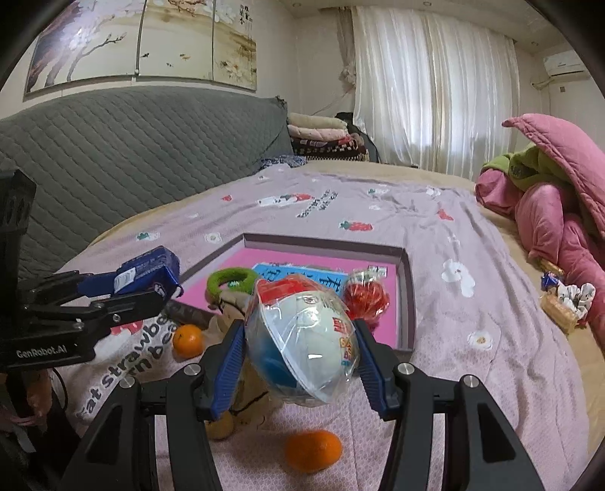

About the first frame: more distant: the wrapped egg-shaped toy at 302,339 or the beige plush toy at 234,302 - the beige plush toy
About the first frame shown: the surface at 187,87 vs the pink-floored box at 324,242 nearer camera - the pink-floored box at 324,242
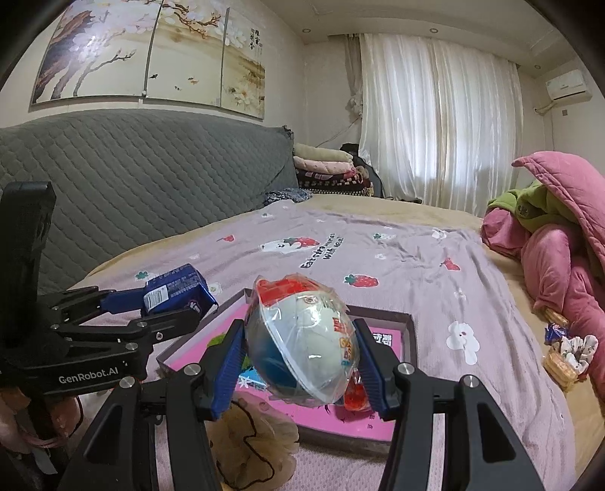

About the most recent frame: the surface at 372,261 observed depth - 0.594 m
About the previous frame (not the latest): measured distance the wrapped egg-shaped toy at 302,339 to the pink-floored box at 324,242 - 0.321 m
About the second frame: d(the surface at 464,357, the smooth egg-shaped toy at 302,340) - 0.316 m
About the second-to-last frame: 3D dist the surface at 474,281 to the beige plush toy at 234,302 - 0.362 m
